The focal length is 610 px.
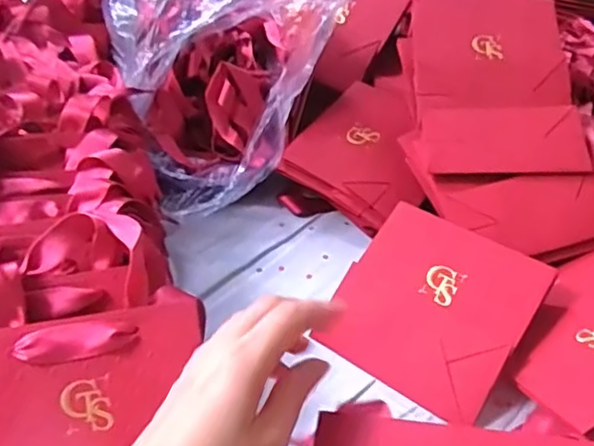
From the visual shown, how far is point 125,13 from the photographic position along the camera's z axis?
61.4 cm

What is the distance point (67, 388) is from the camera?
358 millimetres

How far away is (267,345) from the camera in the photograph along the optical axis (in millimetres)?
283

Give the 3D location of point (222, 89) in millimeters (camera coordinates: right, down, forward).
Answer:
(-72, -129, 596)

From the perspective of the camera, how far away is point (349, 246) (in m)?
0.578

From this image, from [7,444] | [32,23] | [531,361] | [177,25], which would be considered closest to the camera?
[7,444]

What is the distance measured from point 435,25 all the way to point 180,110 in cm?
26.8

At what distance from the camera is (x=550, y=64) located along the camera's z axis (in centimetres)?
55.7

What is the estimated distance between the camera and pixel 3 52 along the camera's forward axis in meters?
0.591

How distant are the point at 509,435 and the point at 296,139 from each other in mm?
378

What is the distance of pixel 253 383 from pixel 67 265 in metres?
0.184

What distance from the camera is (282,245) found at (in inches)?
22.71

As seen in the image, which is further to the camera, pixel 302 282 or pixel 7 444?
pixel 302 282

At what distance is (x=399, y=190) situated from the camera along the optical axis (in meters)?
0.569

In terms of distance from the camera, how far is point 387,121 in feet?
2.054

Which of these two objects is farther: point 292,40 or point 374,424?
point 292,40

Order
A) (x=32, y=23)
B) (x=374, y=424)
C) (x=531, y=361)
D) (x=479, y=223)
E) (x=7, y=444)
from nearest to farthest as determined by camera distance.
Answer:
(x=374, y=424) → (x=7, y=444) → (x=531, y=361) → (x=479, y=223) → (x=32, y=23)

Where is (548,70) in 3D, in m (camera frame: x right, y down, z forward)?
(0.233, -0.141, 0.556)

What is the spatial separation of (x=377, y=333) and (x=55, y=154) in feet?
0.948

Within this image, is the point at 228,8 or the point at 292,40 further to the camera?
the point at 292,40

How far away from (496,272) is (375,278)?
9.4cm

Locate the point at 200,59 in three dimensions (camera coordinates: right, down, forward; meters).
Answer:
(-0.097, -0.165, 0.620)

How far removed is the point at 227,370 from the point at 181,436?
3.4cm
